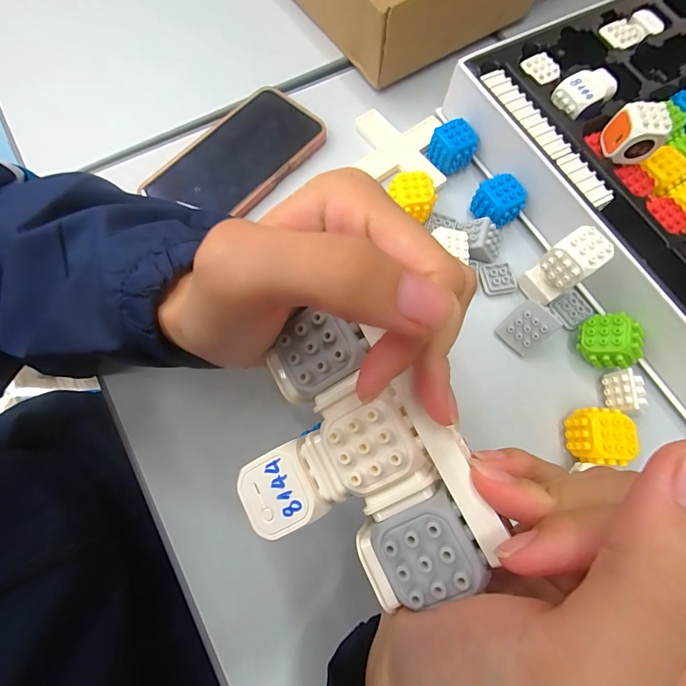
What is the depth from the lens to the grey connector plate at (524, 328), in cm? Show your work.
Edge pixels: (505, 345), (549, 309)
Real size parallel to the image plane ≈ 4.3 cm
Apparent size = sqrt((549 - 505)^2 + (345 - 309)^2) = 57 px
Focal length ≈ 360 px
Distance = focal length * real size / apparent size = 360 * 4.3 / 57 = 27.2 cm
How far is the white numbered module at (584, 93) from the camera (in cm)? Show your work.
Edge pixels: (556, 107), (611, 74)
Real size parallel to the image plane ≈ 5.3 cm
Apparent size = sqrt((611 - 556)^2 + (107 - 74)^2) = 64 px
Distance = focal length * real size / apparent size = 360 * 5.3 / 64 = 29.8 cm
